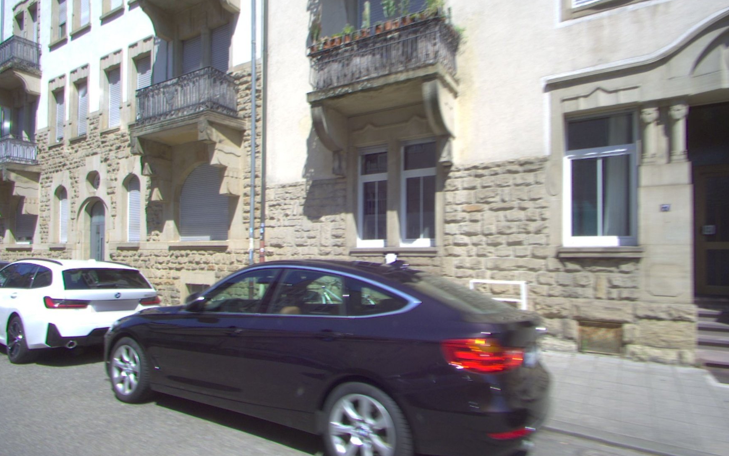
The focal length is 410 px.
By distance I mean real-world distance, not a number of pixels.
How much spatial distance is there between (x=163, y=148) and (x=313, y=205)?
17.3 feet

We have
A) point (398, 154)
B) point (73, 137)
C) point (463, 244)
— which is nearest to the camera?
point (463, 244)

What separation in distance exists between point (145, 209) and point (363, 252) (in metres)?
7.68

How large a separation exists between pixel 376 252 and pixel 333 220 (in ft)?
4.07

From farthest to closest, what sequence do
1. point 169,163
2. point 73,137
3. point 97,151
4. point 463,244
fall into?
1. point 73,137
2. point 97,151
3. point 169,163
4. point 463,244

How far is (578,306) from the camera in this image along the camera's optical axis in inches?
247

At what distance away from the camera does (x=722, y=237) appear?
7.08 meters

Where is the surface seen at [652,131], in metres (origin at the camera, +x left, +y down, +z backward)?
(-4.17, -1.34, -6.07)

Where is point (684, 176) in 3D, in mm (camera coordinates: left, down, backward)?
(-4438, -681, -5787)

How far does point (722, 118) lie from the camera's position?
285 inches

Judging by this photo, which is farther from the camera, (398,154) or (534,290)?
(398,154)

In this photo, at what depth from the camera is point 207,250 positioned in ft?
35.0

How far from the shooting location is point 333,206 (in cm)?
877

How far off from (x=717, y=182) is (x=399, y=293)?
7291 millimetres

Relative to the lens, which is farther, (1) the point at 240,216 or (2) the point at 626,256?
(1) the point at 240,216

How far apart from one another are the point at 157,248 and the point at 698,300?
1247cm

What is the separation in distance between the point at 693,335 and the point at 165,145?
12.1 m

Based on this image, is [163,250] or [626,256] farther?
[163,250]

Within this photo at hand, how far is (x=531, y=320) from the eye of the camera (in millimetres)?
6559

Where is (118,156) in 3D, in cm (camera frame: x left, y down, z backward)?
(777, -217, -1304)

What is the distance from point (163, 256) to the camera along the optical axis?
1161 cm

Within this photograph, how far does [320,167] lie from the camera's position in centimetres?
899

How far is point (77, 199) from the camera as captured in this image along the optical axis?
46.8ft
